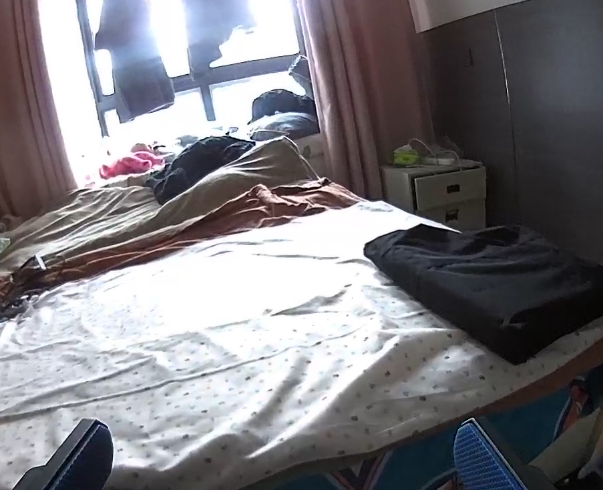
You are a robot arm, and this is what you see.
The estimated depth of the dotted white sheet at column 197, row 358 from the camera is 56 cm.
From where the picture was taken, the folded black garment at column 496, row 282 is about 50 cm away.
The estimated depth of the white nightstand at column 444, row 191 from the camera is 175 cm.
In the depth comparison of the surface at column 250, row 75 and the surface at column 15, row 454, the closer one is the surface at column 15, row 454.
The range from the camera to the surface at column 249, row 374 is 51 cm.
